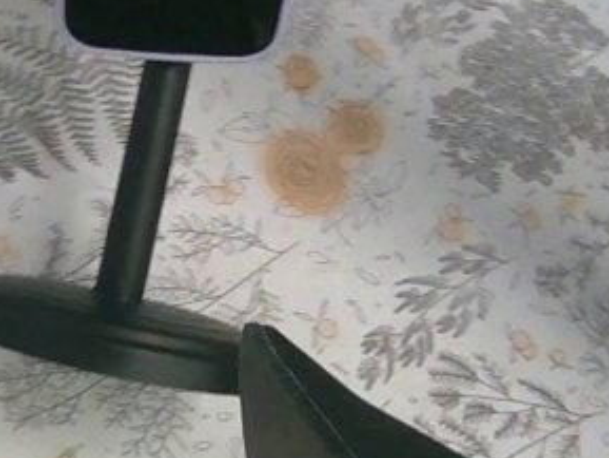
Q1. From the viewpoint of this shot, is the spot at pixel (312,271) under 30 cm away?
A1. no

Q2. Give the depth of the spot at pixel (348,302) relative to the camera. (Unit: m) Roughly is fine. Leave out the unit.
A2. 0.42

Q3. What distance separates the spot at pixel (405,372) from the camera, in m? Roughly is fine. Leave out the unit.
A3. 0.42

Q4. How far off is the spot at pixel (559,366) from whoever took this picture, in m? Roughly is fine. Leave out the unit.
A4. 0.46

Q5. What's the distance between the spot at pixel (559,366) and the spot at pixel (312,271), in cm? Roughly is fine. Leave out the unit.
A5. 13

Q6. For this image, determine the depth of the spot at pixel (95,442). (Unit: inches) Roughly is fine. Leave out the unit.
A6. 14

